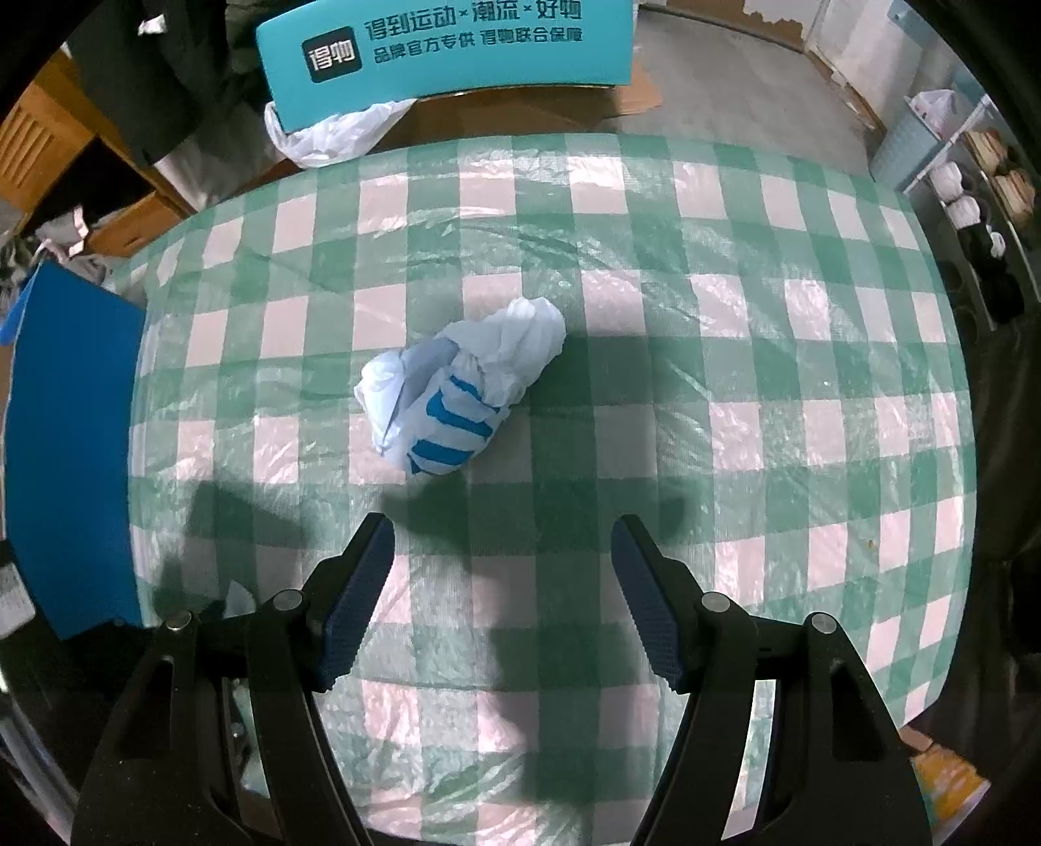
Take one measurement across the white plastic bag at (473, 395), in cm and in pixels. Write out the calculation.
Real size ~ 4.5 cm
Edges: (445, 328), (491, 436)
Size in the image = sqrt((491 - 445)**2 + (436 - 328)**2) = 117 px
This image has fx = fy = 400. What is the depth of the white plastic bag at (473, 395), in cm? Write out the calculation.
Distance = focal length * real size / size in the image = 400 * 4.5 / 117 = 15.4 cm
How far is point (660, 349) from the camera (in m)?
0.184
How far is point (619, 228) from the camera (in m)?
0.186
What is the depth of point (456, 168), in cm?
19.0
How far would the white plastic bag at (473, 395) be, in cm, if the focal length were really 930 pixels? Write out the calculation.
Distance = focal length * real size / size in the image = 930 * 4.5 / 117 = 35.8 cm
